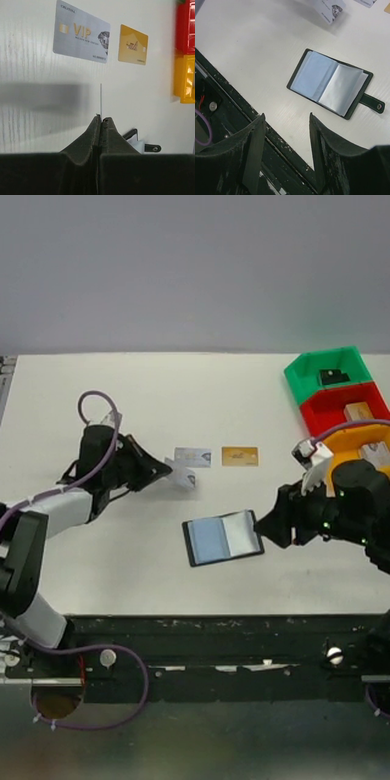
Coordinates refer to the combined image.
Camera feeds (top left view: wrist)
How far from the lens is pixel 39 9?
17.5cm

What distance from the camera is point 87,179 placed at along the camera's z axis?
5.2 cm

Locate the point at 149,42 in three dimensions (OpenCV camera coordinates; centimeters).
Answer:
(9.6, -10.1, 33.5)

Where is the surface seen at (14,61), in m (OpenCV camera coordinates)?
(-0.072, -0.031, 0.166)

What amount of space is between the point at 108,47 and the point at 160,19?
177mm

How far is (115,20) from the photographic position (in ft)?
0.842

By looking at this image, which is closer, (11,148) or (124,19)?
(11,148)

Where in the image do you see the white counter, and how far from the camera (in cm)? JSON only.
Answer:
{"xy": [13, 119], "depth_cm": 17.2}

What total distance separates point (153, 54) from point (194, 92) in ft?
0.688

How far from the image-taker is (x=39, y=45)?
0.180m

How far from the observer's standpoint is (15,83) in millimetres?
169

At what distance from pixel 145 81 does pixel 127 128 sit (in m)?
0.095

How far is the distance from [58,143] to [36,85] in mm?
71

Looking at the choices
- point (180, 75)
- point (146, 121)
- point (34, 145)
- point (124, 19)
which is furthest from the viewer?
point (180, 75)

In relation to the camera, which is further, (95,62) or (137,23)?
(137,23)

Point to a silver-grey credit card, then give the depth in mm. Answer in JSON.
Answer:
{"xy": [101, 96], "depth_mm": 257}

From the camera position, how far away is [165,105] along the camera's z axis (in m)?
0.437

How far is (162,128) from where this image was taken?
441 millimetres

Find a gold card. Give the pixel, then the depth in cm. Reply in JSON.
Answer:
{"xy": [133, 51], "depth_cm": 29.9}

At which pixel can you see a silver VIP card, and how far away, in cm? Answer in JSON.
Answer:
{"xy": [81, 31], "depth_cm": 21.5}

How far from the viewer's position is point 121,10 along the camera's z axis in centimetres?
26.3
